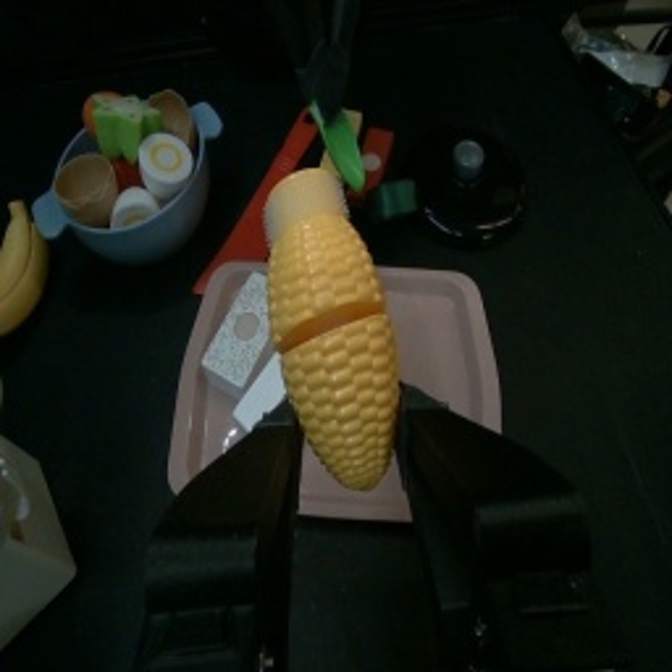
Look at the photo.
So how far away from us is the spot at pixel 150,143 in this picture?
It's roughly 28.3 cm from the lens.

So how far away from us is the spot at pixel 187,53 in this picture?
It's roughly 42.5 cm from the lens.

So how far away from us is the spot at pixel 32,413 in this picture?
It's roughly 27.5 cm from the lens.

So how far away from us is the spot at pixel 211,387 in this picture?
It's roughly 27.8 cm from the lens.

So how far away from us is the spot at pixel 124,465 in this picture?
It's roughly 25.9 cm from the lens.

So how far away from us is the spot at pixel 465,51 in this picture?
It's roughly 41.7 cm from the lens.

